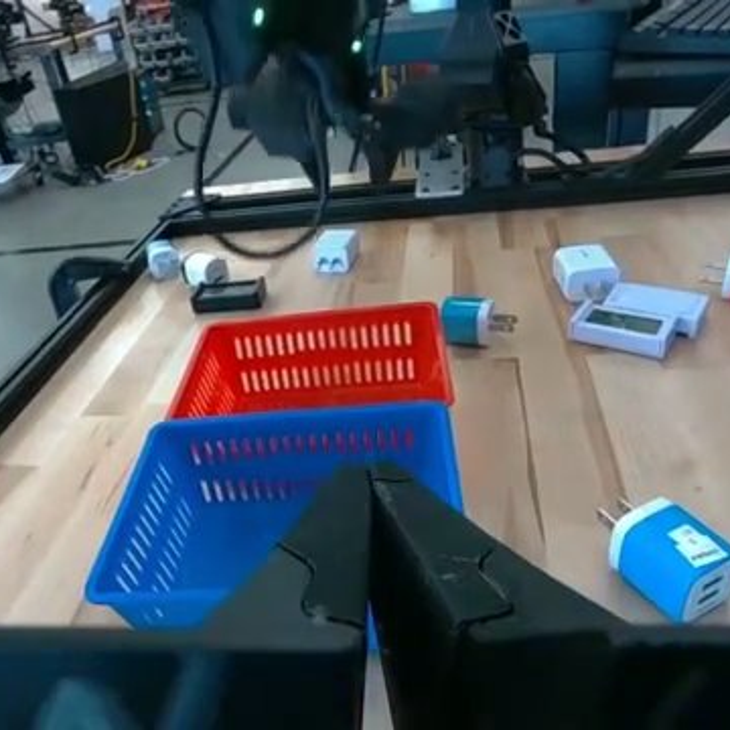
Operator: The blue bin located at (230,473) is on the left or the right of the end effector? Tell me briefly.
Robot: Should be left.
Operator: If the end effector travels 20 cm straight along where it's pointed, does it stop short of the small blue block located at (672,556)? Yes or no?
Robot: no
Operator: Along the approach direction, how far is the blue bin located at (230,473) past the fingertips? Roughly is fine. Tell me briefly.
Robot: Roughly 22 cm ahead of the tips.
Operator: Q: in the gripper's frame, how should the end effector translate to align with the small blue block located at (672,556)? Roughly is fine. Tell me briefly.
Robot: Correction is 14 cm right and 10 cm down.
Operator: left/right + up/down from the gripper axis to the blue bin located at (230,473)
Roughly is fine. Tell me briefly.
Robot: Move 5 cm left and 12 cm down.
